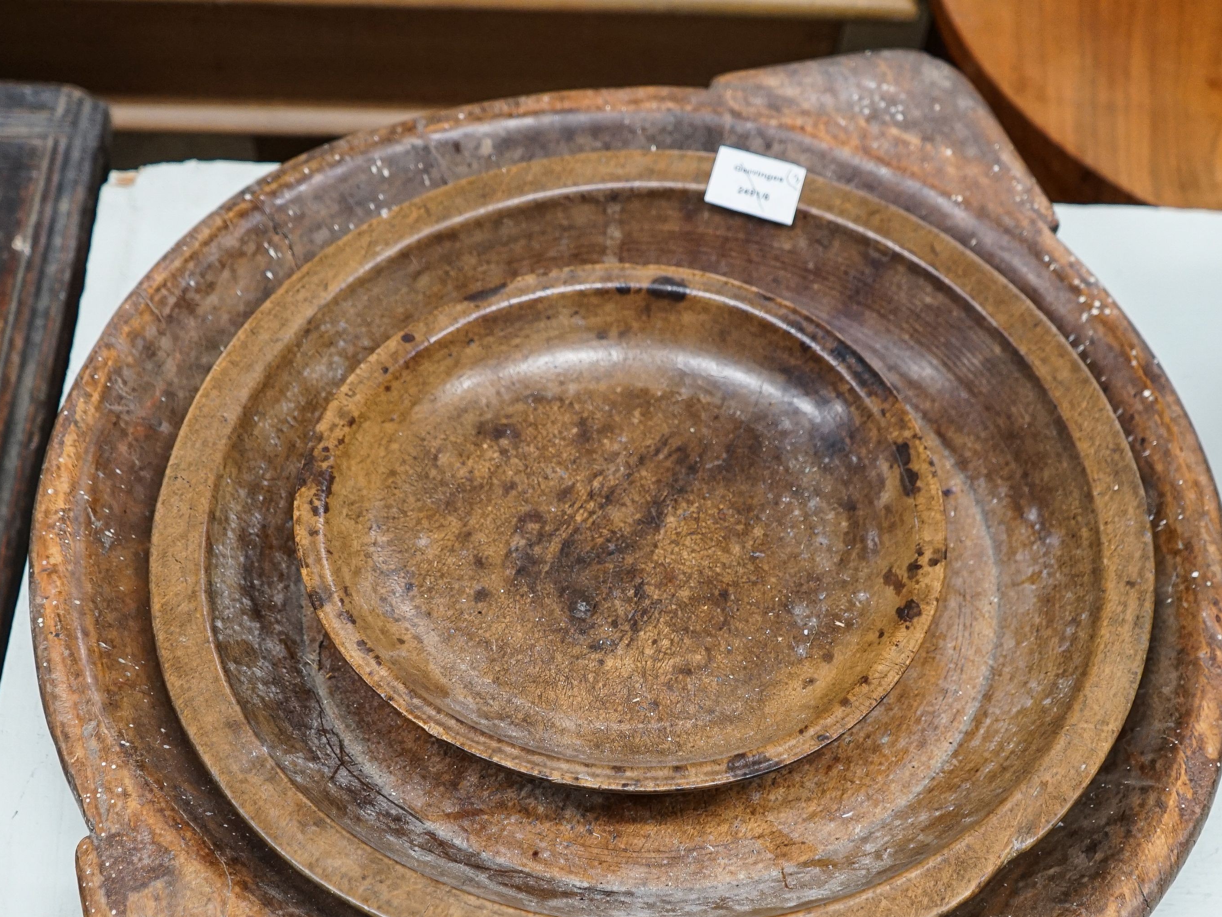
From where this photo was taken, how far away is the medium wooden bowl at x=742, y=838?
674 mm
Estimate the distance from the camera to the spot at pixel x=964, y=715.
700 mm
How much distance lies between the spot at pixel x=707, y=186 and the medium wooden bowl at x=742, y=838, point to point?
286 mm
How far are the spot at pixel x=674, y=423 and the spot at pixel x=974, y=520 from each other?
131 mm
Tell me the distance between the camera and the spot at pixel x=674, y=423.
767 mm
